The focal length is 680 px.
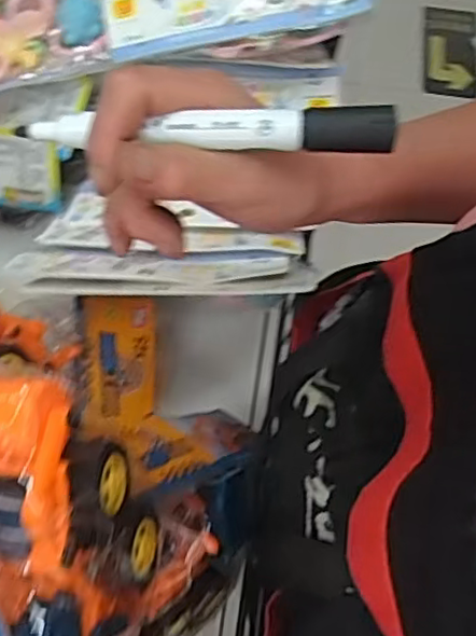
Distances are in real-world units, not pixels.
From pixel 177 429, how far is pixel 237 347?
185 mm

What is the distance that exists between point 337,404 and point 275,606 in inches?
5.86

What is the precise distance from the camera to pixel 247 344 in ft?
2.507

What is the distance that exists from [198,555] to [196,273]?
211 mm

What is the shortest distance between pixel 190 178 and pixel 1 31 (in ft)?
1.600

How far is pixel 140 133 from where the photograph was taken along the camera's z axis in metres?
0.263

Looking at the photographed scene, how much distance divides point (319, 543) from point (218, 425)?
24.2cm

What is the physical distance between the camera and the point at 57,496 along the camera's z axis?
0.366m

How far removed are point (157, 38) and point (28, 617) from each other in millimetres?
473

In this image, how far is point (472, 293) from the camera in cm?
26.4

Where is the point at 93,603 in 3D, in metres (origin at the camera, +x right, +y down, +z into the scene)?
(-0.094, 0.179, 0.437)

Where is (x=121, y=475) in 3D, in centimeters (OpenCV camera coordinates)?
(-7.3, 9.4, 41.2)

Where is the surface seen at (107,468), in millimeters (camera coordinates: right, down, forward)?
(-80, 88, 406)

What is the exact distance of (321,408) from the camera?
1.478 ft

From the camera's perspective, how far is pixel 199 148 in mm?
266

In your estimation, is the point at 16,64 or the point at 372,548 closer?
the point at 372,548

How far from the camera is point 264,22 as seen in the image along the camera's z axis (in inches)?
23.46

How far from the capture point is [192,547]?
0.502 m

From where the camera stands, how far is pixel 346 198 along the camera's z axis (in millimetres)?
323

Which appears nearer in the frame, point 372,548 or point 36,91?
point 372,548
